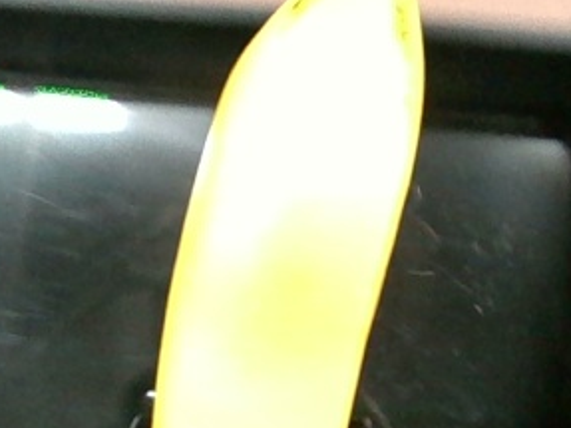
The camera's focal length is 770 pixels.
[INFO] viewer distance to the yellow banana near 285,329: 12.1 centimetres
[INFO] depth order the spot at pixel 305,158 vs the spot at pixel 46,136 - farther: the spot at pixel 46,136
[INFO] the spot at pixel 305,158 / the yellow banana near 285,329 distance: 2.7 centimetres
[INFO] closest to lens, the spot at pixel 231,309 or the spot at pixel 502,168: the spot at pixel 231,309
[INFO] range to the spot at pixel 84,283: 27.4 centimetres
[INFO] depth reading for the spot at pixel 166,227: 27.0 centimetres
